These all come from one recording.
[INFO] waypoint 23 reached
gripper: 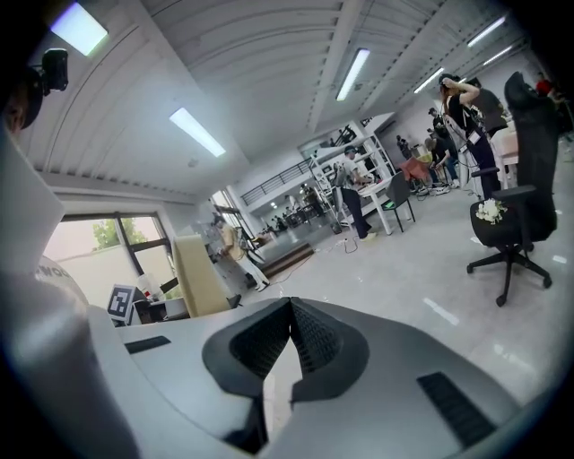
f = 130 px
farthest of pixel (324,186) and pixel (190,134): pixel (324,186)
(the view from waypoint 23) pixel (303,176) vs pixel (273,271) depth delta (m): 1.57
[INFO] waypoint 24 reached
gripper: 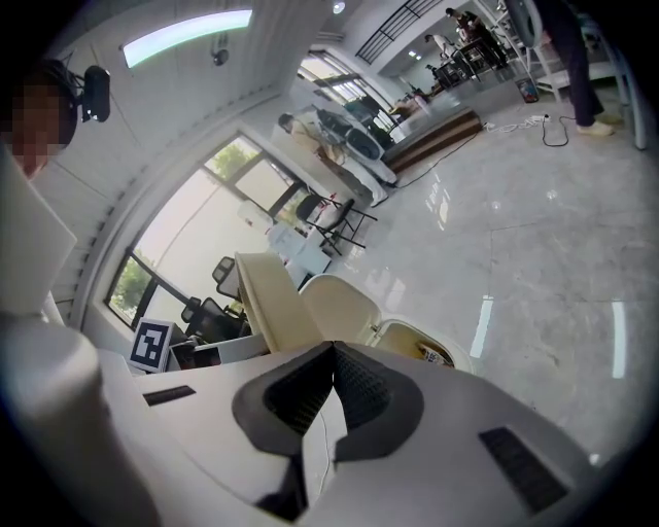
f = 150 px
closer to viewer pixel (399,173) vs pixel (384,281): pixel (384,281)
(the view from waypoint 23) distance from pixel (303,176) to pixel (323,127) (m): 1.73
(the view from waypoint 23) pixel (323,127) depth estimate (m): 3.08
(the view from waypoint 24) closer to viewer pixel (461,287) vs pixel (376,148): pixel (461,287)
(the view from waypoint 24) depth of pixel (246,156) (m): 2.05
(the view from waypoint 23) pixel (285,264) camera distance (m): 2.97
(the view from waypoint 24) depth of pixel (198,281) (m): 1.73
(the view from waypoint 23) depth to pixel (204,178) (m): 2.85
